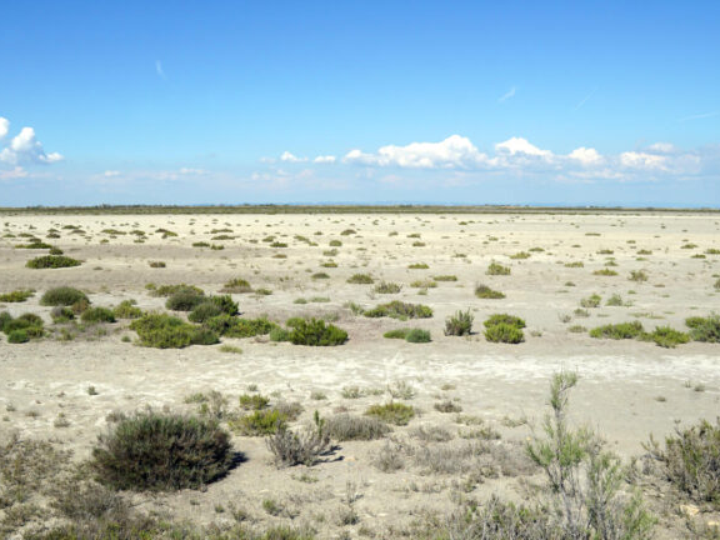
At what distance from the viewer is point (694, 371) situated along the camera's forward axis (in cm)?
1253

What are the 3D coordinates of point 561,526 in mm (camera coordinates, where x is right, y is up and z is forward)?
(1635, -2084, 4666)

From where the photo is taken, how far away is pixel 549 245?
151 feet

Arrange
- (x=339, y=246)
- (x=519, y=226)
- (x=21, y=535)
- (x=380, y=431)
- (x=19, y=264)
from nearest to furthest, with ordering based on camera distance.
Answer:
(x=21, y=535) < (x=380, y=431) < (x=19, y=264) < (x=339, y=246) < (x=519, y=226)

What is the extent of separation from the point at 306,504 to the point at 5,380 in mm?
7741

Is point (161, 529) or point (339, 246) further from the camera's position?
point (339, 246)

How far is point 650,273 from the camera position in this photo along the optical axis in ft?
97.3

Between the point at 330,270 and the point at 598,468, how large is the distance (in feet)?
85.8

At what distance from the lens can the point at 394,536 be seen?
19.7ft

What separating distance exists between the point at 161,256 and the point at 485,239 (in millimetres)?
28575

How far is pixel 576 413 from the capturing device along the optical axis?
32.3 ft

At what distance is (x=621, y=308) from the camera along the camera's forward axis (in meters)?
20.1

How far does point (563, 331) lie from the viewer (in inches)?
649

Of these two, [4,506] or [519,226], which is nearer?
[4,506]

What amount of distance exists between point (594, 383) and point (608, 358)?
7.55 ft

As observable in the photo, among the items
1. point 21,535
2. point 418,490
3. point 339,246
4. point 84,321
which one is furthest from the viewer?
point 339,246

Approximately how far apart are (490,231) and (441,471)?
5714 cm

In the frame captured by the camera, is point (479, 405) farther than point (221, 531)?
Yes

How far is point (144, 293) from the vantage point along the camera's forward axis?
22.7 metres

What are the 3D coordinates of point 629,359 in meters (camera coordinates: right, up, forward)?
(6.34, -2.11, 13.60)

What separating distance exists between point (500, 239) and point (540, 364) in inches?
1571

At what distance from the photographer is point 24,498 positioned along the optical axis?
651 centimetres

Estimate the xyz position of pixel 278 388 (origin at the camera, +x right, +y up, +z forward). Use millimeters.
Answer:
(-1625, -2338, 11234)
